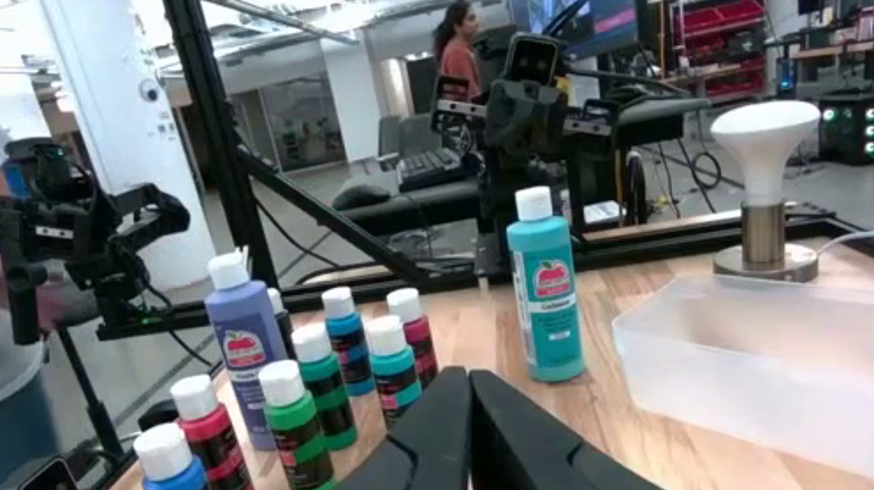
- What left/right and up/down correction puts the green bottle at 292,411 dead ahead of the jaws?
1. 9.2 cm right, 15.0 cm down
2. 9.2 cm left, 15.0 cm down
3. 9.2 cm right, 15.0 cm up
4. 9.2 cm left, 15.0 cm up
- 2
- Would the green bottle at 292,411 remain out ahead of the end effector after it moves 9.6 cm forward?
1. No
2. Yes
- 2
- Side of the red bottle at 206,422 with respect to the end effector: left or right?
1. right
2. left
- 2
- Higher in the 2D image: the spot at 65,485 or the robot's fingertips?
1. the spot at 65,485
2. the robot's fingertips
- 2
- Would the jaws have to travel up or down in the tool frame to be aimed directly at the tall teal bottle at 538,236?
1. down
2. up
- 1
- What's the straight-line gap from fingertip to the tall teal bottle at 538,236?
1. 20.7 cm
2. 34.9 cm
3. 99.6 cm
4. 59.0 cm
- 2
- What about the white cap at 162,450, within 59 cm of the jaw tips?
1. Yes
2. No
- 1
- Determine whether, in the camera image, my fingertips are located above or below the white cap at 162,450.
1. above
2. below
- 1
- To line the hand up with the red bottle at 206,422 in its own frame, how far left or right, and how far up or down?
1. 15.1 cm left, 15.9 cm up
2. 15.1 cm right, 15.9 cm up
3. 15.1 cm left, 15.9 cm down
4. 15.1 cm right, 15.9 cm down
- 3
